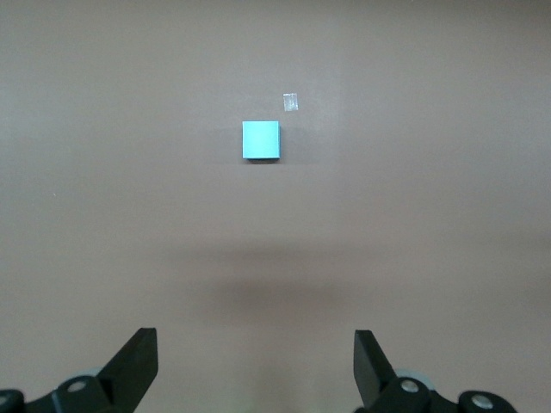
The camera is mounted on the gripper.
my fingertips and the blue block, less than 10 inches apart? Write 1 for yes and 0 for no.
0
